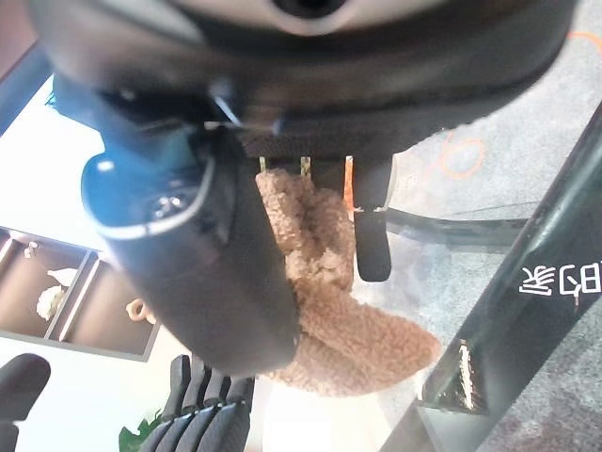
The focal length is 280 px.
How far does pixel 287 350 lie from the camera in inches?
3.03

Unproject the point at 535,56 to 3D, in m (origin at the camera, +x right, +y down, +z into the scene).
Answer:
(0.040, -0.030, 0.047)

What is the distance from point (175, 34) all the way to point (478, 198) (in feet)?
1.182

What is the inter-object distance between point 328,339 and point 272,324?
0.027 metres

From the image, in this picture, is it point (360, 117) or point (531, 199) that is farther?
point (531, 199)

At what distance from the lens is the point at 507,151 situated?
29.9 centimetres

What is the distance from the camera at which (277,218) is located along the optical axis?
0.098 meters

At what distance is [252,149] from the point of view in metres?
0.065

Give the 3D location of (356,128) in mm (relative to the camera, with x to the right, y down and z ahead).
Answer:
(11, -21, 56)

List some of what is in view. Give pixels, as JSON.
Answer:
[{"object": "bunched fabric", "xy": [321, 283]}]

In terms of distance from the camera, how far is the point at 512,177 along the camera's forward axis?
28.8cm

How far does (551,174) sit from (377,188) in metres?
0.240

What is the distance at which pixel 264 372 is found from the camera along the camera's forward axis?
7.8 cm

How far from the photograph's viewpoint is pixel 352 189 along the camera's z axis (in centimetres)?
12.2

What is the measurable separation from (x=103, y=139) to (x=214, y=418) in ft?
0.696

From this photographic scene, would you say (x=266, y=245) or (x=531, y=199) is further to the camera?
(x=531, y=199)

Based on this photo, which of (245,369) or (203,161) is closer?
(203,161)

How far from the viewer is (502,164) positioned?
30.1 cm
